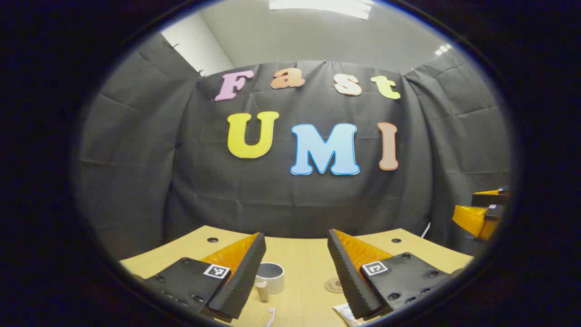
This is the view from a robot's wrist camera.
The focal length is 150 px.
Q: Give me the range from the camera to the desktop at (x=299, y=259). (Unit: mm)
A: Depth: 451 millimeters.
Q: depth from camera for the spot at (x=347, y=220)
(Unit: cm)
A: Roughly 67.3 centimeters from the viewpoint.
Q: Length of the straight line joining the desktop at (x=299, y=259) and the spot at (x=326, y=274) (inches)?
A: Somewhere around 5.6 inches.
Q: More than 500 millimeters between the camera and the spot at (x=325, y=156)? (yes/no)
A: yes
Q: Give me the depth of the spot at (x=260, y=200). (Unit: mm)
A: Depth: 705 millimeters.
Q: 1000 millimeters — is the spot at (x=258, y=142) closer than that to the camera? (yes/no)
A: yes
